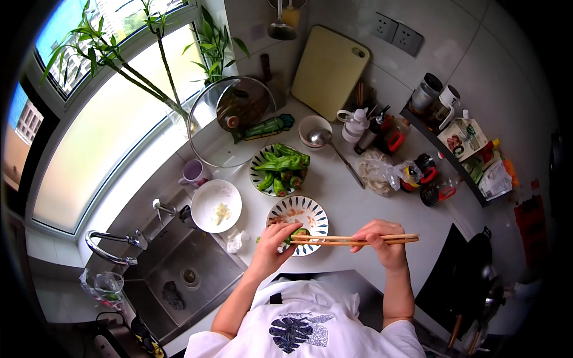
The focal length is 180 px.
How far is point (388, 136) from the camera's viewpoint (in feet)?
2.046

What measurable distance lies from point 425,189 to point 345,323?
69.7 cm

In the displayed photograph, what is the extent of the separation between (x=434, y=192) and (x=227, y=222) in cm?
84.5

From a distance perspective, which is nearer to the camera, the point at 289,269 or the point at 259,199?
the point at 289,269

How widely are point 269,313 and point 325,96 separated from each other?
0.786 metres

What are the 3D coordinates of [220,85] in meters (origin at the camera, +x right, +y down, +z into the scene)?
(-0.223, -0.324, 0.572)

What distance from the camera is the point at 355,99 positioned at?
663 mm

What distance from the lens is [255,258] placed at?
0.363 m

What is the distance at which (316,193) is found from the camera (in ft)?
2.209

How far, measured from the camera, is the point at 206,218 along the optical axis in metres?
0.636

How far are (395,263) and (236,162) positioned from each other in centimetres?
91.9

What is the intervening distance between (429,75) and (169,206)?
3.486ft

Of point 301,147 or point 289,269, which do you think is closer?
point 289,269

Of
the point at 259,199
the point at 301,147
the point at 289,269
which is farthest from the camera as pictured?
the point at 301,147

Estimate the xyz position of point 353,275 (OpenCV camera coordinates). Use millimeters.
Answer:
(262, 370, 576)

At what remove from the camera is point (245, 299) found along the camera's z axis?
34.1 cm

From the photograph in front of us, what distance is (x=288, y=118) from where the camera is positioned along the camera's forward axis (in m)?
0.803

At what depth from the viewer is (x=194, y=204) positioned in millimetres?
633

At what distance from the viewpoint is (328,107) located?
0.759m

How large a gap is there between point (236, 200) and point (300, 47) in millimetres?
695

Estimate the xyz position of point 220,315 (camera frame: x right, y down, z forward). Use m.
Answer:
(-0.148, 0.331, 0.326)

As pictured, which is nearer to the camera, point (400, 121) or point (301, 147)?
point (400, 121)

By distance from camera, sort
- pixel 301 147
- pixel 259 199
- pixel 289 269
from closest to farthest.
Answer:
pixel 289 269
pixel 259 199
pixel 301 147
